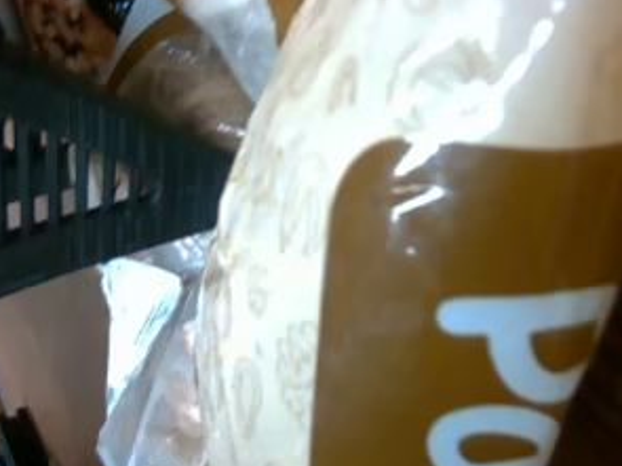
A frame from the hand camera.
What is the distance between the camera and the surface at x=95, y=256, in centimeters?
13.2 centimeters.
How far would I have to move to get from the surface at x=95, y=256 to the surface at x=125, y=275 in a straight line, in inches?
1.6 inches.
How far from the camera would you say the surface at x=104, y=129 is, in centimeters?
12.2 centimeters.
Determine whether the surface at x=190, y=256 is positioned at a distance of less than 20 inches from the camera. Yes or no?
Yes.
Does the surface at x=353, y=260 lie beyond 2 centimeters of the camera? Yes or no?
Yes.
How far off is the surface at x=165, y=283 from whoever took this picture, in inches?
6.5 inches.
